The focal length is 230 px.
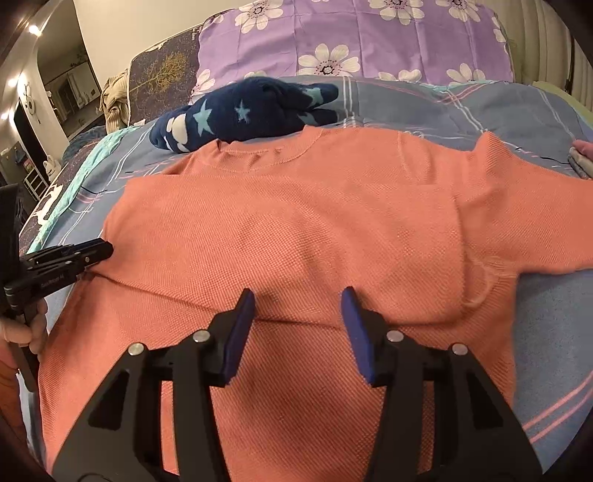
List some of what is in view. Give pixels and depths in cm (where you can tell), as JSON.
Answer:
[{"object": "salmon-orange knit sweater", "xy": [315, 230], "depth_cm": 14.8}, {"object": "purple flowered pillow", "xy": [356, 40]}, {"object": "navy plush cushion", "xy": [244, 111], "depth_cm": 24.8}]

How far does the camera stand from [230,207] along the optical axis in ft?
0.587

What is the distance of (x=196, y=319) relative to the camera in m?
0.121

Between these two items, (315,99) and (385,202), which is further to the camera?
(315,99)

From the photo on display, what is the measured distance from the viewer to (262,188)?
0.188m

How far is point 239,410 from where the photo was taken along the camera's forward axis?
8.3 cm

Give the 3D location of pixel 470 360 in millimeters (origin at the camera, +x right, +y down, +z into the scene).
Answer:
(62, 45, 55)

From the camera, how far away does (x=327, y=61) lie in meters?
0.670

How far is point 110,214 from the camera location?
8.18 inches

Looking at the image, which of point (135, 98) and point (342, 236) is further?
point (135, 98)

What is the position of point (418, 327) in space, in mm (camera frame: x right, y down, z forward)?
(59, 45, 94)

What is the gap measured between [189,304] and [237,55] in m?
1.016

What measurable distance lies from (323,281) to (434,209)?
0.088 m

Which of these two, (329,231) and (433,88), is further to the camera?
(433,88)

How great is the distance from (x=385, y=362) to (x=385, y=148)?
18.0cm

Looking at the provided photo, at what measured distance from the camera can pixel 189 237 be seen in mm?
165

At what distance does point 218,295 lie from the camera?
0.129 meters

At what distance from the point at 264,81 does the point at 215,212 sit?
18.6 cm
